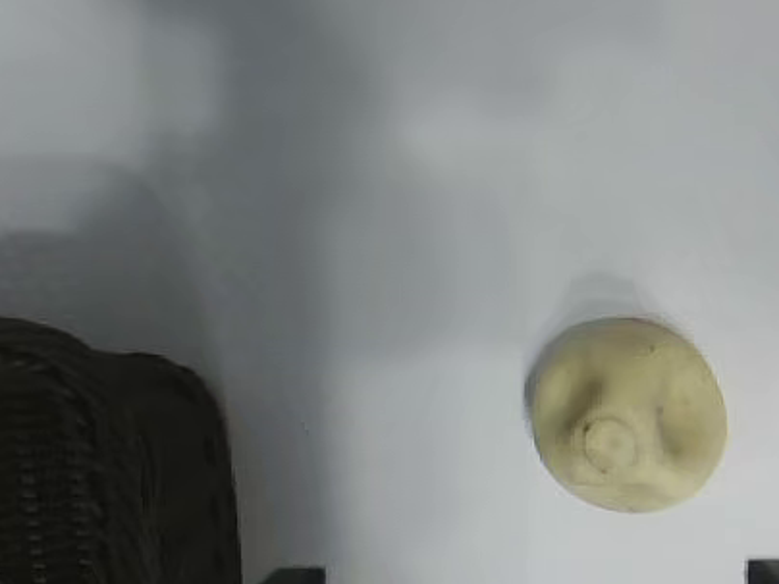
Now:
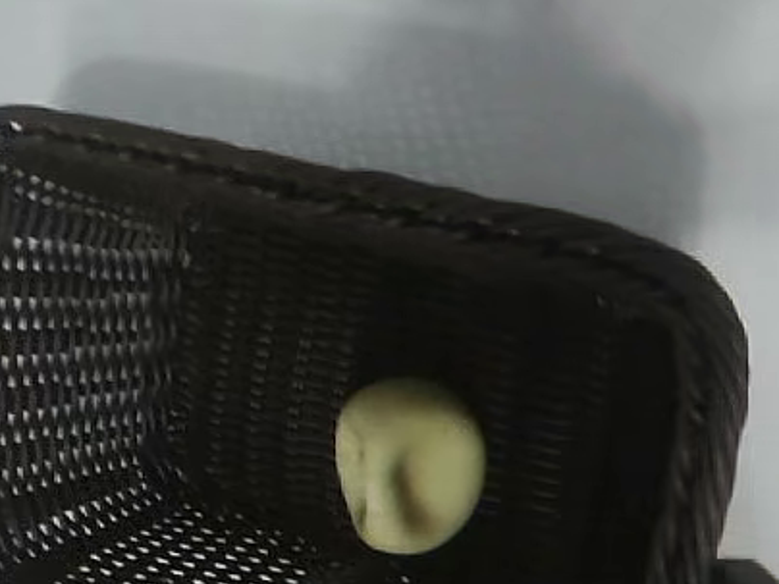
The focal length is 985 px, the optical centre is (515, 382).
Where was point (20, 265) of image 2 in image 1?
out of view
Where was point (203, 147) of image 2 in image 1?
out of view
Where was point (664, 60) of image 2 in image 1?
[112, 143]
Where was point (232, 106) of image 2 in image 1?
out of view
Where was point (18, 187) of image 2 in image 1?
out of view
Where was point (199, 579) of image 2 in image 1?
out of view
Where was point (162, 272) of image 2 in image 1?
out of view
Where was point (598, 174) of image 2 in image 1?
[84, 257]
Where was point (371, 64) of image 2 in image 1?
out of view
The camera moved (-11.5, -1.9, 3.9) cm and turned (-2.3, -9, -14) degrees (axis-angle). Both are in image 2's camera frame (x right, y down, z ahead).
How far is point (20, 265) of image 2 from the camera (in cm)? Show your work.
Match in image 1: out of view, so can't triangulate
Depth ≈ 37.0 cm
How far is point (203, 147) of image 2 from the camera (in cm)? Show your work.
Match in image 1: out of view, so can't triangulate
Depth ≈ 30.2 cm
